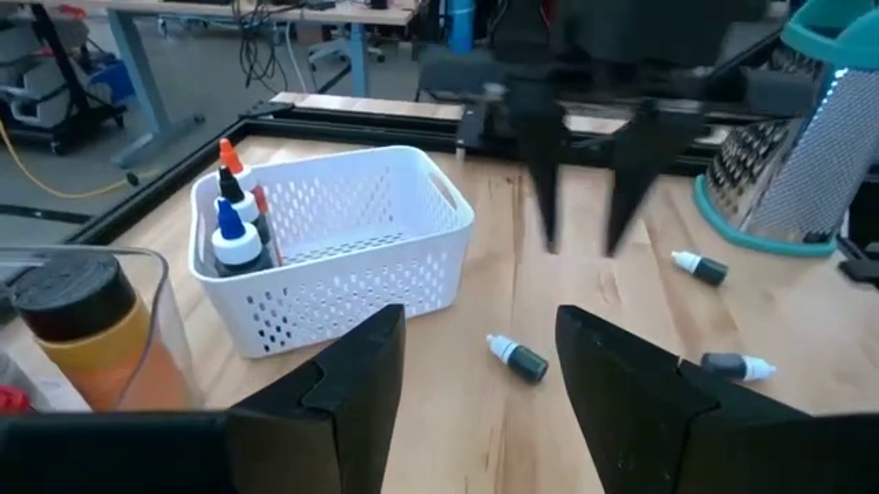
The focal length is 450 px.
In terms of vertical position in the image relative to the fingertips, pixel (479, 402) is further down.
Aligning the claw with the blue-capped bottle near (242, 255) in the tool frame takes 5.4 inches to the left and 1.7 inches down.
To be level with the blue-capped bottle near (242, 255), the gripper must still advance 6.6 inches.
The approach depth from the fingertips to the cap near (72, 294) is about 3.6 inches.
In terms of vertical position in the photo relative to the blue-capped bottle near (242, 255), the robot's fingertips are further down.
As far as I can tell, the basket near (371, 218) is 17.8 inches from the camera.
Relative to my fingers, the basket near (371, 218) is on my left.
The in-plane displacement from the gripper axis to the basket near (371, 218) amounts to 3.3 inches to the left and 2.7 inches down.
